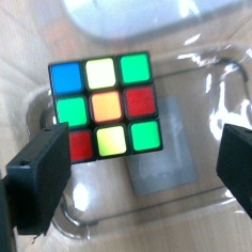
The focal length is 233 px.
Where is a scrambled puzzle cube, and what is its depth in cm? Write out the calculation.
Location: (106, 107)
Opposite edges: (98, 57), (114, 157)
Apparent span = sqrt((114 - 98)**2 + (157 - 57)**2) = 101 px
Real span ~ 5.5 cm
Depth = focal length * real span / apparent span = 233 * 5.5 / 101 = 12.7 cm
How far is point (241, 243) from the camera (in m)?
0.19
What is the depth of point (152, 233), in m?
0.19
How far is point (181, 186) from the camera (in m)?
0.19
